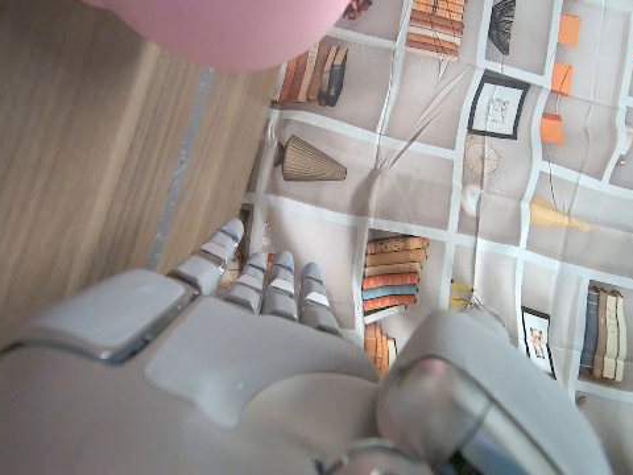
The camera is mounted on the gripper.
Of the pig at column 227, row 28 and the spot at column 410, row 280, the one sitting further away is the spot at column 410, row 280.
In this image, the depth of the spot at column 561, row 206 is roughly 57.1 centimeters.
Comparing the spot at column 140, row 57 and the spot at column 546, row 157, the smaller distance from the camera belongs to the spot at column 140, row 57.
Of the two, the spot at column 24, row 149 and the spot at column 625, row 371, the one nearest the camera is the spot at column 24, row 149.
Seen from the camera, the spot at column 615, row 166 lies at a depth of 58.9 centimeters.
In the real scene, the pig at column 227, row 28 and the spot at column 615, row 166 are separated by 78.4 centimeters, point to point.
